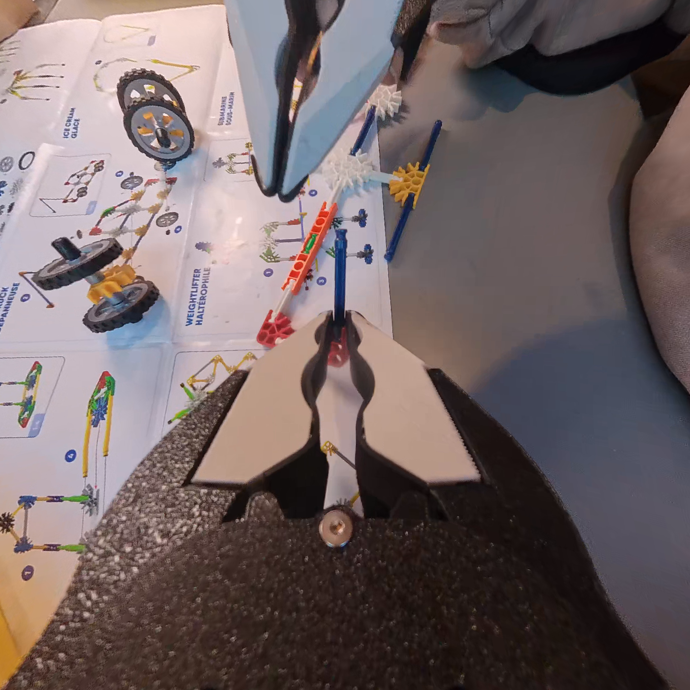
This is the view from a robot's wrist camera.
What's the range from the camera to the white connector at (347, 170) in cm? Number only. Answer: 22.5
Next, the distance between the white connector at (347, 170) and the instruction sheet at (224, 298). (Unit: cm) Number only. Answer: 13.7
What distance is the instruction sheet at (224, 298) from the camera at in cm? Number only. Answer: 19.8
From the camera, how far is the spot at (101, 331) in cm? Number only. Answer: 17.3
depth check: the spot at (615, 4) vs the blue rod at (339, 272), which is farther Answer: spot at (615, 4)
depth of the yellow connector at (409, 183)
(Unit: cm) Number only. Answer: 20.9
